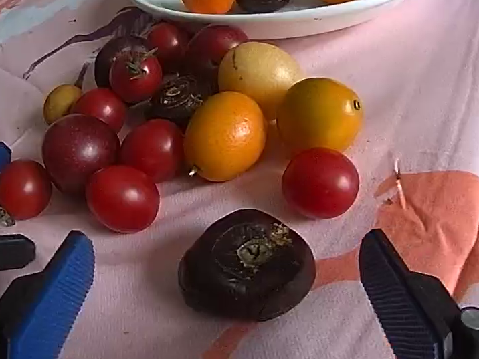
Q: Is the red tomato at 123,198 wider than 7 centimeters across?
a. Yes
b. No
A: b.
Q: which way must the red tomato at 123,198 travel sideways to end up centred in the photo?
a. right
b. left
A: a.
